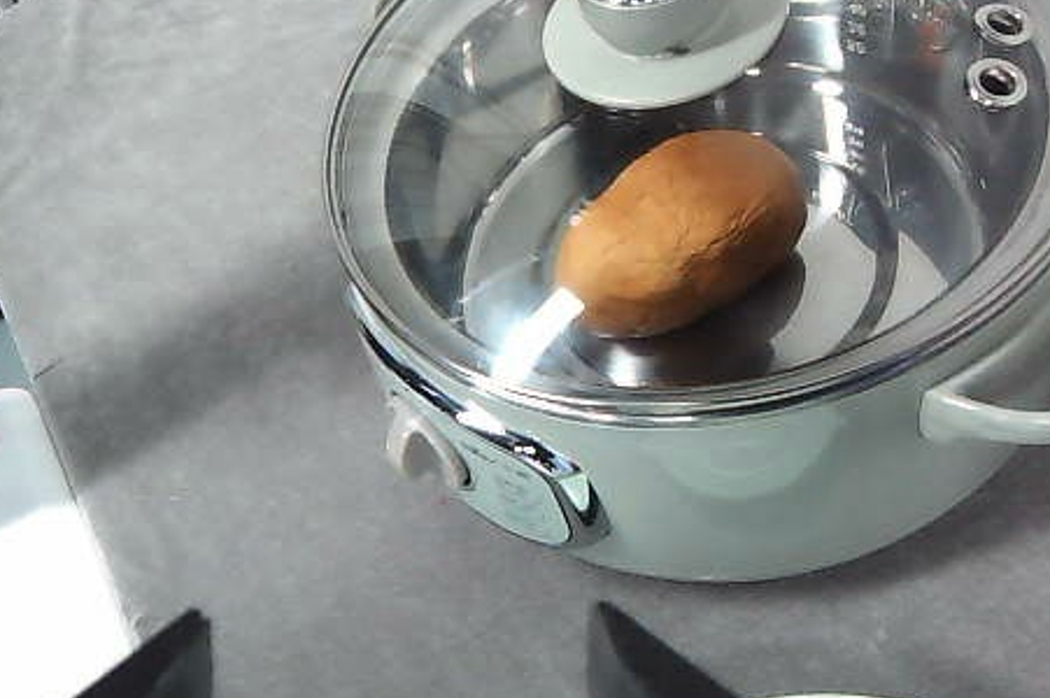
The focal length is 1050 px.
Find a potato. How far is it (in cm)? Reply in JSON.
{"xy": [683, 231], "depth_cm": 35.4}
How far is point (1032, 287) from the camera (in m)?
0.271
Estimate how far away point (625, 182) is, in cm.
36.9
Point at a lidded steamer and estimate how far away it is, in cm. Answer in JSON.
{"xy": [725, 301], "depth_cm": 38.2}
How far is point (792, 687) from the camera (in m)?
0.365
